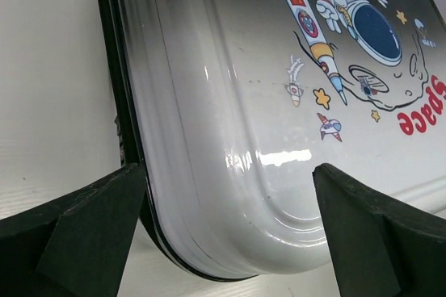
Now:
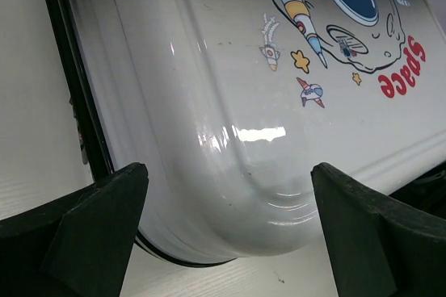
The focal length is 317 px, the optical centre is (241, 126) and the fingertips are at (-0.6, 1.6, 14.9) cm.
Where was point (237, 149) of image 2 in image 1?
[260, 174]
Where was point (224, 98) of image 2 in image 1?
[250, 129]
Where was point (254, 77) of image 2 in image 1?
[278, 111]
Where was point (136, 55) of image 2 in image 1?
[178, 89]
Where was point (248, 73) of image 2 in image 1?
[273, 107]
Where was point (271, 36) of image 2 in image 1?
[295, 75]
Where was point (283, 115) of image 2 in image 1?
[302, 147]
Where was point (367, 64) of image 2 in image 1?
[387, 102]
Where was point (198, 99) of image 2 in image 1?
[228, 129]
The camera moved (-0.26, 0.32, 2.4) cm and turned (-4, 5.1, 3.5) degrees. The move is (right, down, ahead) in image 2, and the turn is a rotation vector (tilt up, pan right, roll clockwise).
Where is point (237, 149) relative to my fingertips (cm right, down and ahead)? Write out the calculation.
In image 1: (260, 174)
Lens distortion: small
Without the rotation = (260, 174) rotated by (4, -5.1, -3.5) degrees = (234, 151)
Shift in x = 234 − 237 = -3 px, too small to triangulate
Depth ≈ 15.4 cm
Right of the camera = (x − centre x) × depth ÷ focal length = (237 − 241) × 15.4 ÷ 317 = -0.2 cm
Down from the camera = (y − centre y) × depth ÷ focal length = (149 − 126) × 15.4 ÷ 317 = 1.1 cm
From the fingertips = (right, down, depth) − fingertips = (-0.2, 1.1, 15.4) − (-0.6, 1.6, 14.9) = (0.4, -0.5, 0.5) cm
Between the fingers? maybe
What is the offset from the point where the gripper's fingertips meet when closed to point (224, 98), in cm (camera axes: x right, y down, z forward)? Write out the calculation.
In image 1: (250, 129)
Lens distortion: small
Without the rotation = (250, 129) rotated by (4, -5.1, -3.5) degrees = (221, 107)
Shift in y = 107 − 98 = 9 px, too small to triangulate
Depth ≈ 16.0 cm
Right of the camera = (x − centre x) × depth ÷ focal length = (224 − 241) × 16.0 ÷ 317 = -0.9 cm
Down from the camera = (y − centre y) × depth ÷ focal length = (98 − 126) × 16.0 ÷ 317 = -1.4 cm
From the fingertips = (right, down, depth) − fingertips = (-0.9, -1.4, 16.0) − (-0.6, 1.6, 14.9) = (-0.3, -3.0, 1.1) cm
Between the fingers? no
